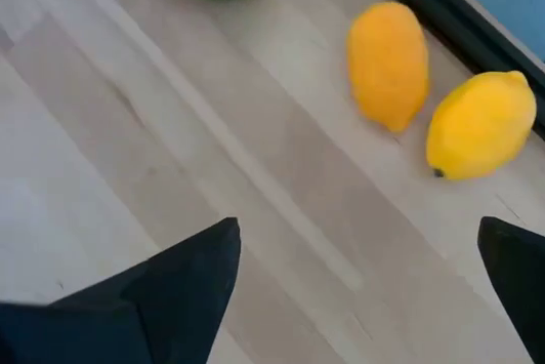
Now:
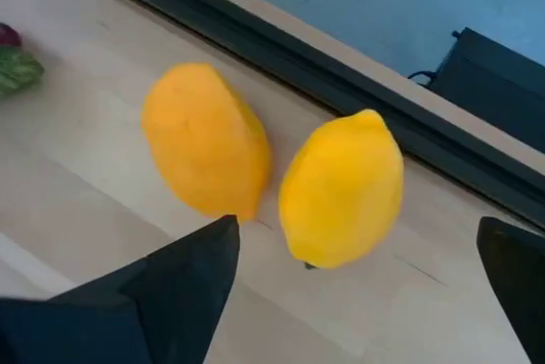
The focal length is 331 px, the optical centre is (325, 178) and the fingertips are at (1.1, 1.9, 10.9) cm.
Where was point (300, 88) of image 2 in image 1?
[459, 45]
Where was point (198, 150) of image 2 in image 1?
[390, 65]
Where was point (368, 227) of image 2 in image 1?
[497, 152]
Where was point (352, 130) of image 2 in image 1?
[507, 82]
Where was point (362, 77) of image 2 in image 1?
[512, 46]
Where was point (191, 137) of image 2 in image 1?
[387, 54]
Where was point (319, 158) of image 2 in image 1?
[476, 95]
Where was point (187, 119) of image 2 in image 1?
[388, 42]
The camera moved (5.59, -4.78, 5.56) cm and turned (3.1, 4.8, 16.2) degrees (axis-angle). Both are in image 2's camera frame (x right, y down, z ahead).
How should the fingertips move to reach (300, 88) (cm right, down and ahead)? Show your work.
Same point in image 1: (459, 45)
Lens distortion: small
Without the rotation = (459, 45) rotated by (-3.1, -4.8, -16.2) degrees = (388, 42)
Parallax in x = 388 - 300 = 88 px
Pixels from centre = 388 - 325 = 63 px
Depth = (focal length * move right - pixels from centre * move ahead) / parallax = (331 * 5.59 - 63 * 5.56) / 88 = (1850.29 - 350.28) / 88 = 1500.01 / 88 = 17.0 cm
Right of the camera = (x - centre x) * depth / focal length = (300 - 325) * 17.0 / 331 = -1.3 cm
Down from the camera = (y - centre y) * depth / focal length = (88 - 178) * 17.0 / 331 = -4.6 cm
Offset = (right, down, depth) - fingertips = (-1.3, -4.6, 17.0) - (1.1, 1.9, 10.9) = (-2.4, -6.5, 6.1) cm
Is that point where the fingertips would close? no
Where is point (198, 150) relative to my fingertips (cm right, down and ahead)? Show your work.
Same point in image 1: (390, 65)
Lens distortion: small
Without the rotation = (390, 65) rotated by (-3.1, -4.8, -16.2) degrees = (331, 76)
Parallax in x = 331 - 198 = 133 px
Pixels from centre = 331 - 325 = 6 px
Depth = (focal length * move right - pixels from centre * move ahead) / parallax = (331 * 5.59 - 6 * 5.56) / 133 = (1850.29 - 33.36) / 133 = 1816.93 / 133 = 13.7 cm
Right of the camera = (x - centre x) * depth / focal length = (198 - 325) * 13.7 / 331 = -5.3 cm
Down from the camera = (y - centre y) * depth / focal length = (150 - 178) * 13.7 / 331 = -1.2 cm
Offset = (right, down, depth) - fingertips = (-5.3, -1.2, 13.7) - (1.1, 1.9, 10.9) = (-6.4, -3.1, 2.8) cm
Is that point where the fingertips would close? no
